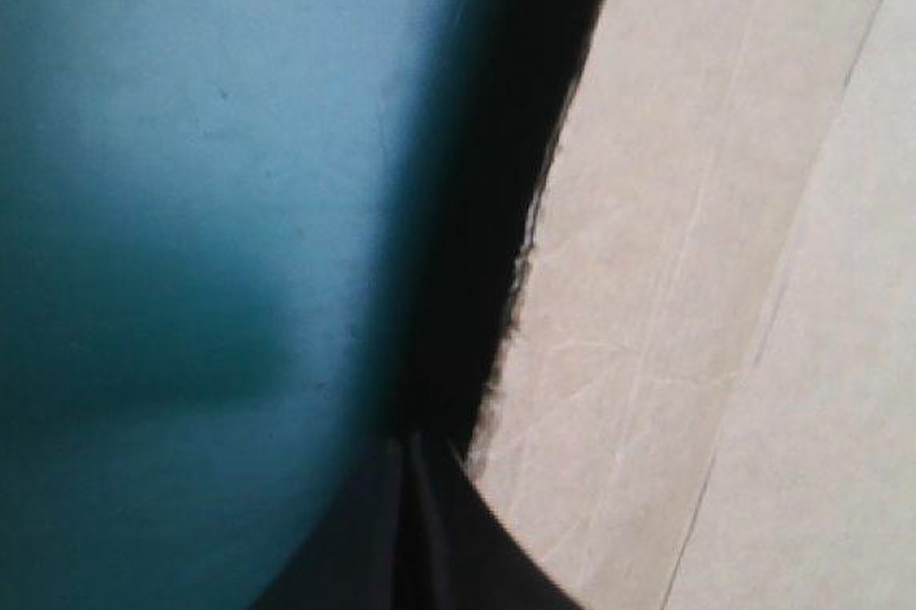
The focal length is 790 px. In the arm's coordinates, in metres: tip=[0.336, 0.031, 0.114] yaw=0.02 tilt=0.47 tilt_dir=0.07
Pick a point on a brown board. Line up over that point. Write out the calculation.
Brown board: pixel (724, 311)
Going straight down, the gripper lands at: (315, 396)
Offset right in the image ≈ 0.106 m
Offset up in the image ≈ -0.003 m
Image right, in the arm's axes = (cos(yaw), sin(yaw)) = (cos(0.02), sin(0.02)) = (1.000, 0.020)
Image up, in the arm's axes = (-sin(yaw), cos(yaw)) = (-0.020, 1.000)
Move = offset right × image right + offset up × image up = 0.106 × (1.000, 0.020) + (-0.003) × (-0.020, 1.000) = (0.106, -0.001) m
Goal = tip + move = (0.336, 0.031) + (0.106, -0.001) = (0.442, 0.030) m
Distance to move = √(0.106² + (-0.001)²) = 0.106 m
Lined up to begin with (within 0.02 m)? 0.106 ≥ 0.02, so no
